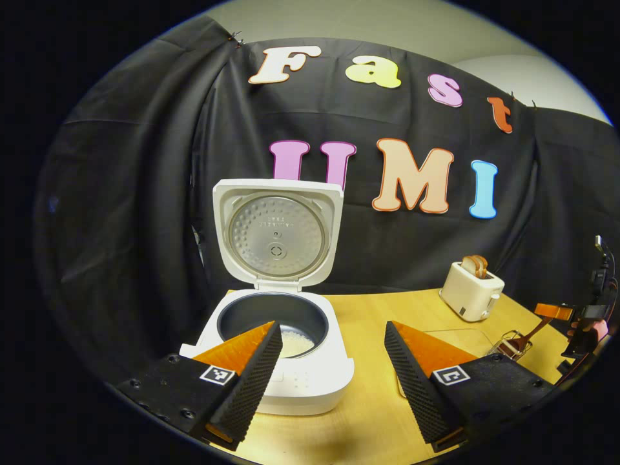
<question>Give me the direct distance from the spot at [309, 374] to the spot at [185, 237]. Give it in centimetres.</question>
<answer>65.1 centimetres</answer>
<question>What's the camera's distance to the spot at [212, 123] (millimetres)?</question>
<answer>588 millimetres</answer>
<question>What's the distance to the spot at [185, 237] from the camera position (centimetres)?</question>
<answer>63.9 centimetres</answer>
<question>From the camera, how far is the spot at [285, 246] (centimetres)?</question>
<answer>39.9 centimetres</answer>
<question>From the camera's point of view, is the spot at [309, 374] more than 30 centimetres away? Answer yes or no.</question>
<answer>no</answer>
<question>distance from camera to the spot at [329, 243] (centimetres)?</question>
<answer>39.0 centimetres</answer>
